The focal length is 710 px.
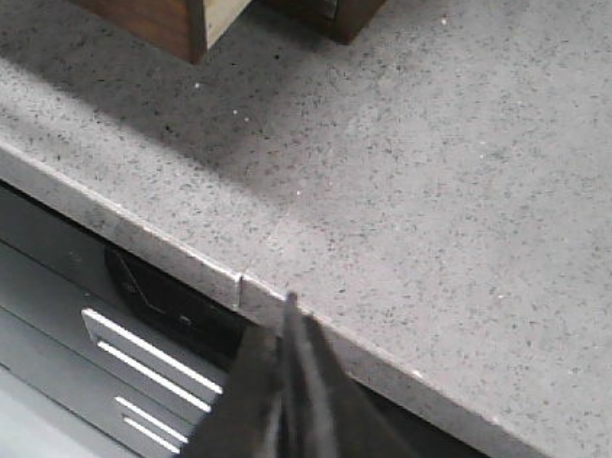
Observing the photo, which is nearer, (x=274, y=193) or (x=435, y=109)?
(x=274, y=193)

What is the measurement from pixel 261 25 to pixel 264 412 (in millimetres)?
390

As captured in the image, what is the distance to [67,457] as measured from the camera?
3.780 ft

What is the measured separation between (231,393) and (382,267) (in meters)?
0.282

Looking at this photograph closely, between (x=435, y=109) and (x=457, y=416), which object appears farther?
(x=435, y=109)

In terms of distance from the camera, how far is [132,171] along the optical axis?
381 mm

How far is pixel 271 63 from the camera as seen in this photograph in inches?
16.93

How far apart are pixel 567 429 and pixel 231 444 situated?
296 mm

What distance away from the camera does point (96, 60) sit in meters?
0.416

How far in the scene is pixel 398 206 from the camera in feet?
1.275

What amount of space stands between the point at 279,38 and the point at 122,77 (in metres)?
0.101

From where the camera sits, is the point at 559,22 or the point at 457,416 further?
the point at 559,22

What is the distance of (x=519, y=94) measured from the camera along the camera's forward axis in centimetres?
43.9

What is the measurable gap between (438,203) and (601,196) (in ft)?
0.305

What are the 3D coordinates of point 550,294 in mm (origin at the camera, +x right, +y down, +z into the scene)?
(123, 33, 372)

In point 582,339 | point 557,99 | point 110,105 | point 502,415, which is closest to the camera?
point 502,415

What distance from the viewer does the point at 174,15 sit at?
0.262 metres

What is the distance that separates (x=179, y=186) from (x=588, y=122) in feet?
0.808

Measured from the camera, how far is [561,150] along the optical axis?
0.421m

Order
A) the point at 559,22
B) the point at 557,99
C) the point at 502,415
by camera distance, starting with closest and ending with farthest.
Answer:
the point at 502,415, the point at 557,99, the point at 559,22

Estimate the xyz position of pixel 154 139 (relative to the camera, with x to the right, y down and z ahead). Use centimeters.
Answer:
(-8.5, -5.0, 39.3)

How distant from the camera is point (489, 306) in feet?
1.197

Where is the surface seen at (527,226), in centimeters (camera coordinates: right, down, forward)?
(11.9, -0.2, 39.2)
